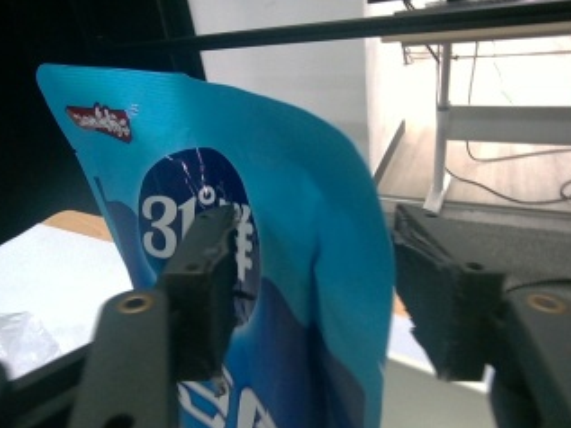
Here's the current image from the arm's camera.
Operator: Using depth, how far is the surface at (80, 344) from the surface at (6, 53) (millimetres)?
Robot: approx 1201 millimetres
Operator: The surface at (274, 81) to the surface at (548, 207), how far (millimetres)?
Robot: About 1226 millimetres apart.
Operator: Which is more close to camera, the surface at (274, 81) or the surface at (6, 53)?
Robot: The surface at (6, 53) is closest.
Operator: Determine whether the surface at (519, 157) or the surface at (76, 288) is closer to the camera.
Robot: the surface at (76, 288)
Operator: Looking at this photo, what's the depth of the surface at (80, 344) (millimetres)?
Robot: Estimated at 380 millimetres.
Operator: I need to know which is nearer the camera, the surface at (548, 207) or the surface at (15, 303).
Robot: The surface at (15, 303) is closest.
